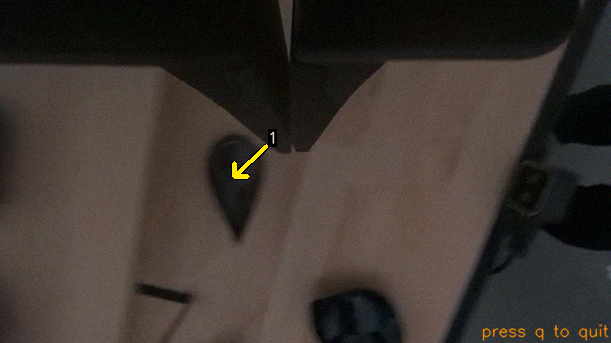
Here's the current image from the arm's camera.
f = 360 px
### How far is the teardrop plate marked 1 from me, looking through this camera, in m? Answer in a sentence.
It's 0.33 meters away.

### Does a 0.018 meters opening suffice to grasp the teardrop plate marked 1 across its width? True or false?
false

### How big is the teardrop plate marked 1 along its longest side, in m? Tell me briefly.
Approximately 0.10 meters.

